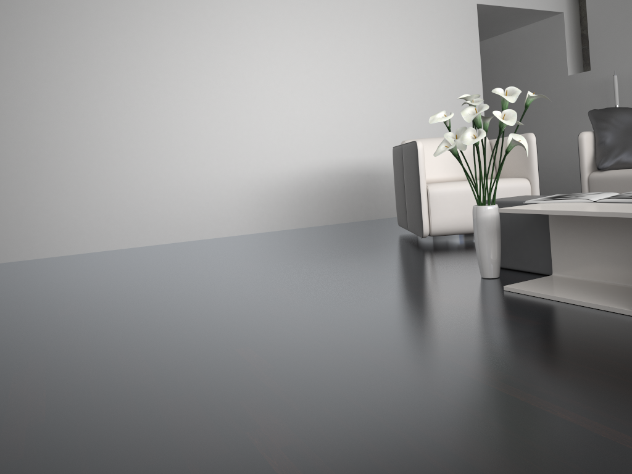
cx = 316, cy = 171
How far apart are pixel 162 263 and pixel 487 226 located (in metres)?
2.06

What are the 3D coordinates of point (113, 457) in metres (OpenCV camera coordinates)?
(-0.38, 0.53, 1.01)

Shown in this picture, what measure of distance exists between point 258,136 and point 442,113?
2794 mm

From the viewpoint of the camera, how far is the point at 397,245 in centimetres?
346

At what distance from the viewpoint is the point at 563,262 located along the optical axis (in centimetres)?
217

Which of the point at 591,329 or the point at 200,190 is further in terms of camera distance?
the point at 200,190

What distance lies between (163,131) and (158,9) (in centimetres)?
102

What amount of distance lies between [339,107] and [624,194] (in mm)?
3322

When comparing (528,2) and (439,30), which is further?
(528,2)

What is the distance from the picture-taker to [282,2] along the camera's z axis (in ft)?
16.5

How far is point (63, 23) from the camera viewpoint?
420 centimetres

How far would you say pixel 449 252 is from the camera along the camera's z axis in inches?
121

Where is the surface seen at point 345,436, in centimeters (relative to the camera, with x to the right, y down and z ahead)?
(6, 50, 102)

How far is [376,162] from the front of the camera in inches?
213

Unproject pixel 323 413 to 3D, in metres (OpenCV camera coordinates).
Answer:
(0.02, 0.50, 1.13)

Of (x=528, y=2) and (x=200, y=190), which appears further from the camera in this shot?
(x=528, y=2)

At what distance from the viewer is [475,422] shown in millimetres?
1042

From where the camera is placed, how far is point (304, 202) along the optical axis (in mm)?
5057

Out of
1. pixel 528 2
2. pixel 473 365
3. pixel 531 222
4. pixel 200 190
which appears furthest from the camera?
pixel 528 2

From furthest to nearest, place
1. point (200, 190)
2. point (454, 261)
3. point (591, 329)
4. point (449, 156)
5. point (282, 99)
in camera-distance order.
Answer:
1. point (282, 99)
2. point (200, 190)
3. point (449, 156)
4. point (454, 261)
5. point (591, 329)

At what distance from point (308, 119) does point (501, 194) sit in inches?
87.2

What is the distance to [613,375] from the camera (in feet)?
4.00

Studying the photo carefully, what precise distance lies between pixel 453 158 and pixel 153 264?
7.20 feet
